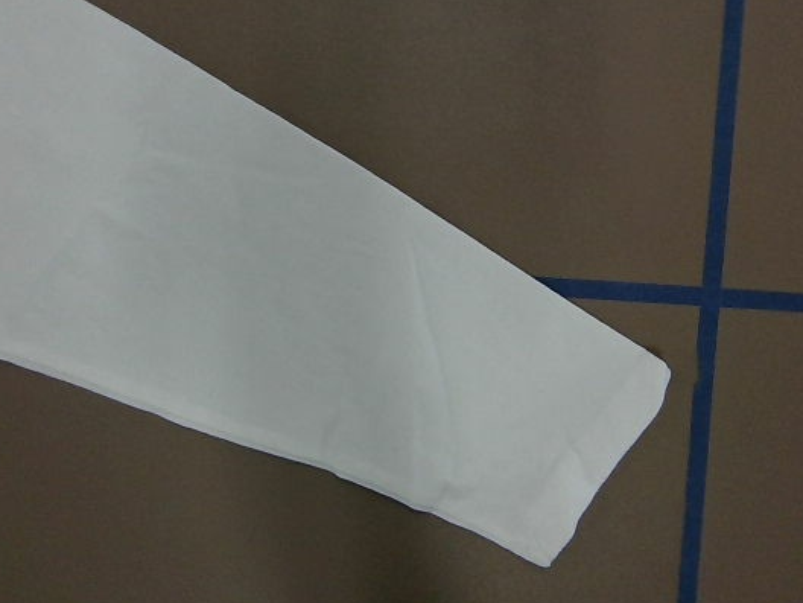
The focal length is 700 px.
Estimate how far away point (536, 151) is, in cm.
36.4
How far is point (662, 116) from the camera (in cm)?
36.2
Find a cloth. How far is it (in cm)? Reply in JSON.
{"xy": [145, 242], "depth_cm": 36.9}
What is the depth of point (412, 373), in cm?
36.6
